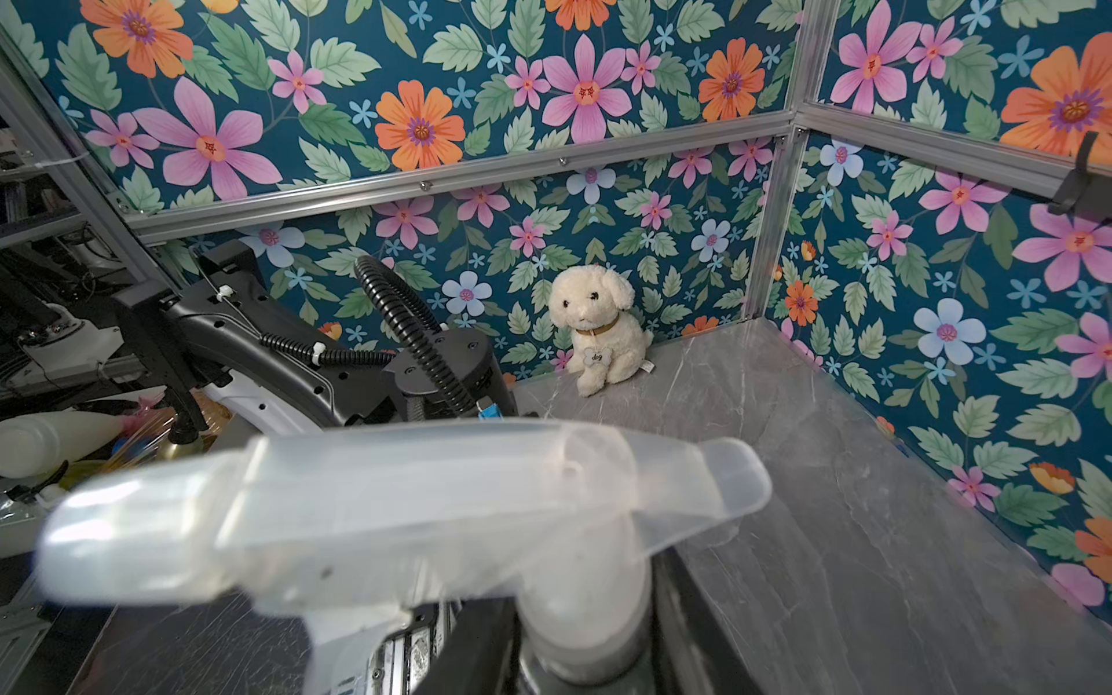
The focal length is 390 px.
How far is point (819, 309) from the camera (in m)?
0.748
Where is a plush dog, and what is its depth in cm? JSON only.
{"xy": [592, 293], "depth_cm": 68.2}
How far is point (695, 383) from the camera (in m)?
0.763
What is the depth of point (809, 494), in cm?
57.7
